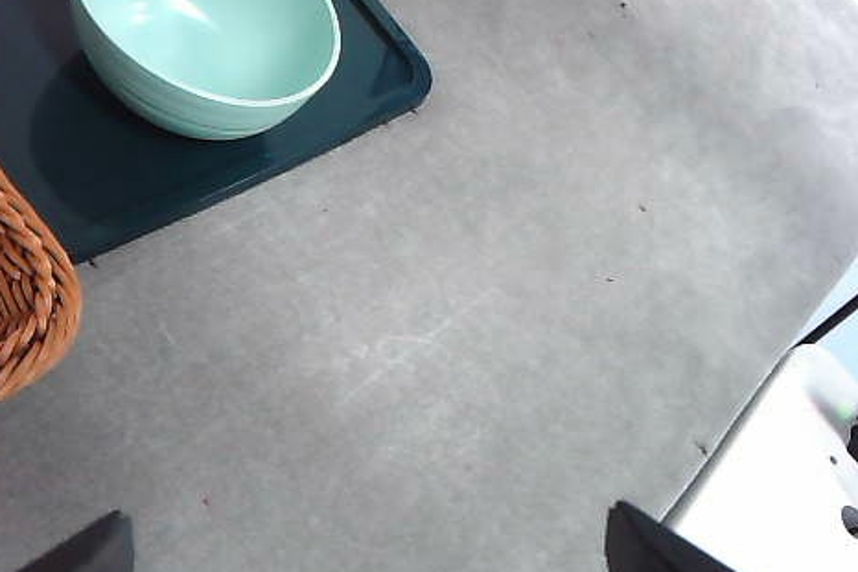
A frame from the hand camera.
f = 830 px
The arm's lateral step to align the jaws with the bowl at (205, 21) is 8.7 centimeters left.
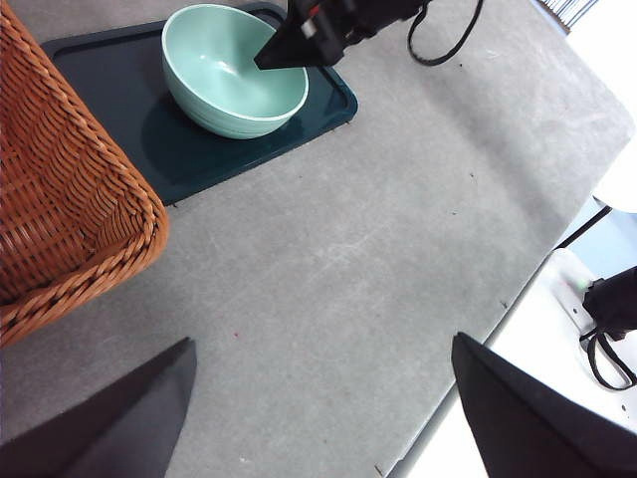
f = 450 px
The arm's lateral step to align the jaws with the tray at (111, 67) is 17.9 centimeters left.
